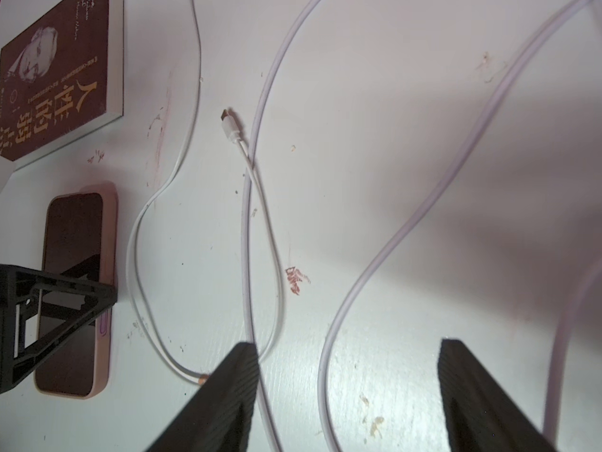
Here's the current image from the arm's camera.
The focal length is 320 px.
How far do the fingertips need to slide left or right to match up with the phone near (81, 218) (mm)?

Left 230 millimeters

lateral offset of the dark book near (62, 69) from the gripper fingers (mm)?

Left 284 millimeters

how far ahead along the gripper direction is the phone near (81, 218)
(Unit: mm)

171 millimeters

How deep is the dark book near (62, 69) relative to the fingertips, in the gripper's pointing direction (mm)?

266 millimeters

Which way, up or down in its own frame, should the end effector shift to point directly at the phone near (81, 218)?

Down

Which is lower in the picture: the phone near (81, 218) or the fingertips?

The fingertips

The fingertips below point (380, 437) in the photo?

No

